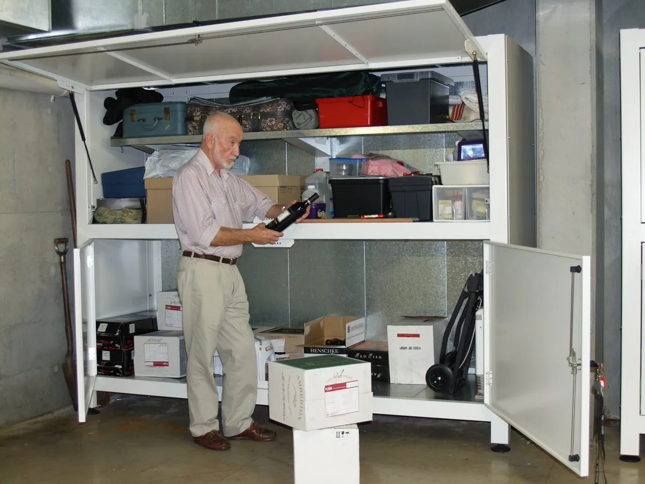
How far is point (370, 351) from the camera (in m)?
4.484
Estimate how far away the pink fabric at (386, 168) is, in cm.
429.3
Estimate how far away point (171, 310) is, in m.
5.055
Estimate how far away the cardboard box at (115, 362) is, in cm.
485.5
